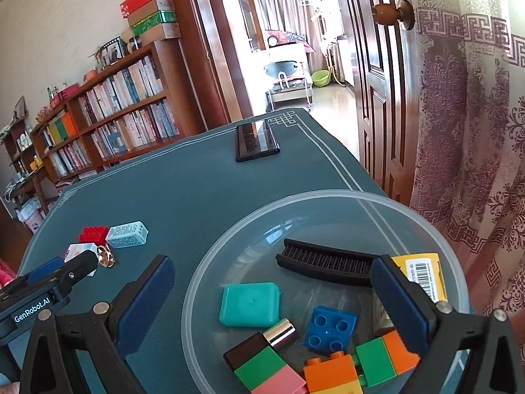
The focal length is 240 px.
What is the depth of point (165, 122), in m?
1.131
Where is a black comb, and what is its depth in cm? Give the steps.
Pixel: (327, 267)
Edge pixels: (322, 280), (328, 246)
Size in the image = sqrt((328 - 322)^2 + (280 - 246)^2) = 35 px
Physical size: about 3.0 cm
Depth = focal length * physical size / size in the image = 240 * 3.0 / 35 = 20.6 cm
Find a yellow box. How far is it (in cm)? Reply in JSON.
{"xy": [425, 272], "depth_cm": 12.4}
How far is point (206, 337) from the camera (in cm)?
15.9
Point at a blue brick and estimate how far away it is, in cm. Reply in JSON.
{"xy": [331, 324], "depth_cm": 14.0}
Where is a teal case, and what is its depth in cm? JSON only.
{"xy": [250, 303], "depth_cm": 17.8}
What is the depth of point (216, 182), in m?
0.368
